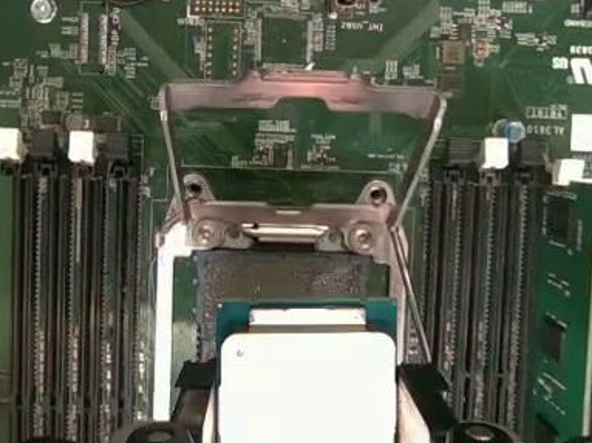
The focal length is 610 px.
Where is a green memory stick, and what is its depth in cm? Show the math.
Location: (560, 301)
Opposite edges: (554, 439), (567, 190)
Apparent size = sqrt((567 - 554)**2 + (439 - 190)**2) = 249 px
True size ~ 7.1 cm
Depth = focal length * true size / apparent size = 610 * 7.1 / 249 = 17.4 cm
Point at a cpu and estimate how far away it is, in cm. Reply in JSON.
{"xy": [309, 417], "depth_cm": 14.2}
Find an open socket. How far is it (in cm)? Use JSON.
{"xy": [297, 277], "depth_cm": 18.3}
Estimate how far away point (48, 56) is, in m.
0.184
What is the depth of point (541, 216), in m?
0.182
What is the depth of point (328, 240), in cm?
18.5
